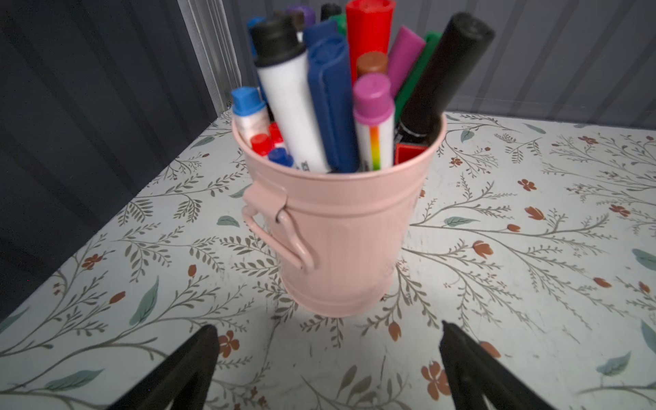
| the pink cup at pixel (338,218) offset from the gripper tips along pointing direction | 1.2 cm |
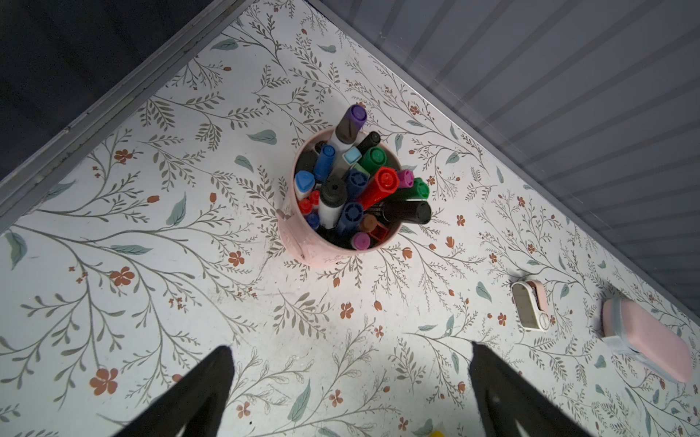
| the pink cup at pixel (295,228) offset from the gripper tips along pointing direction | 9.1 cm |
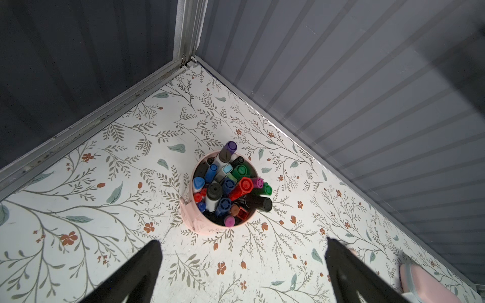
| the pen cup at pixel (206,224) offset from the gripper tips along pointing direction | 7.9 cm |
